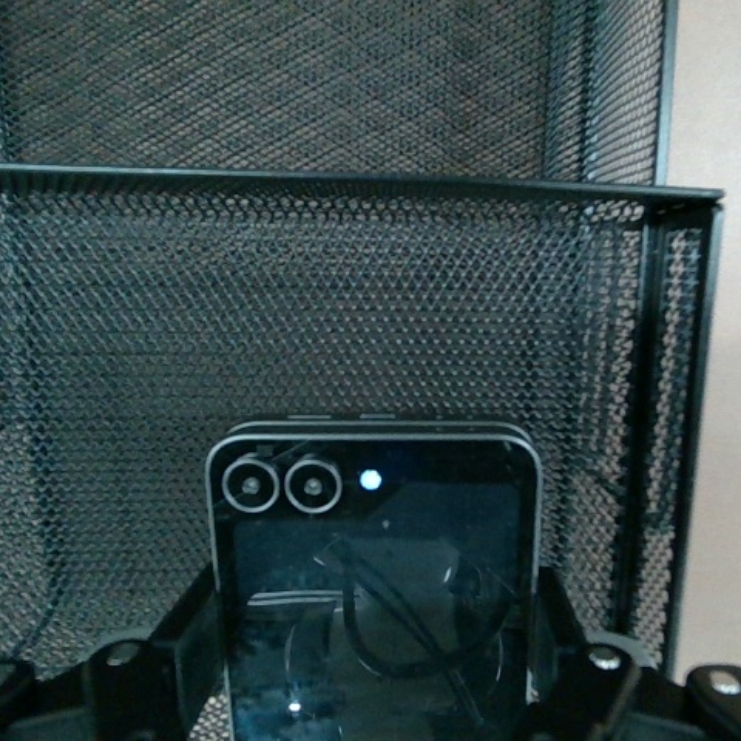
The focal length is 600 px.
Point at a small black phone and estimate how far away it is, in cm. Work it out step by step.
Position in the image: (375, 541)
Edge pixels: (216, 579), (534, 579)
Span in pixels = 534 − 216 = 318 px
Physical span ≈ 7.4 cm
Distance = focal length × physical span / span in pixels = 600 × 7.4 / 318 = 14.0 cm
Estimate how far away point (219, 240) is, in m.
0.271
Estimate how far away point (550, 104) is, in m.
0.270
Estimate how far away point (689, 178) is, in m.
0.282
